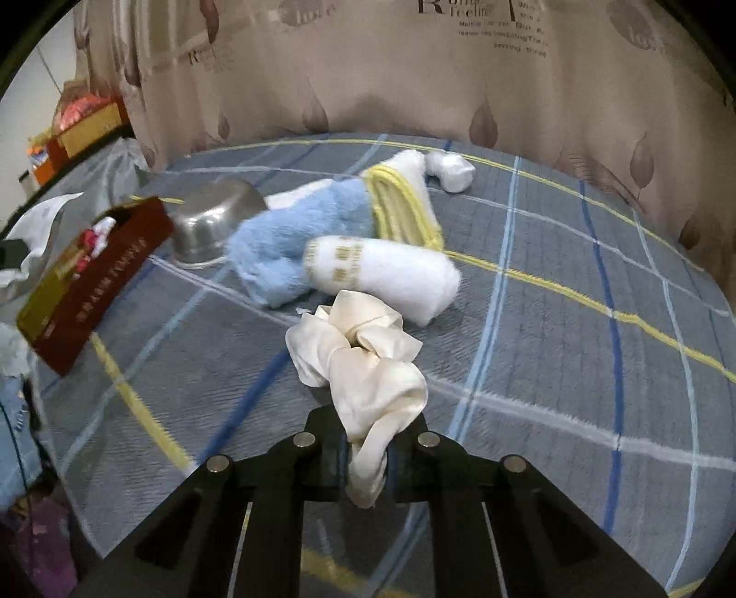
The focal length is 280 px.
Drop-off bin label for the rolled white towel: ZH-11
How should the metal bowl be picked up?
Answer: Grip it firmly by the rim or sides, since its smooth surface could slip.
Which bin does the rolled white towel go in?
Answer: Bin ZH-11
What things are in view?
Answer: A gripper holding a cream cloth, several rolled or folded cloths, a metal bowl, a dark red box, a checked cloth surface and a patterned curtain.
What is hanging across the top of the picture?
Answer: A brownish curtain with leaf prints
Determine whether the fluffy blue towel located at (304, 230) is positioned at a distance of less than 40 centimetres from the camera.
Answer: Yes.
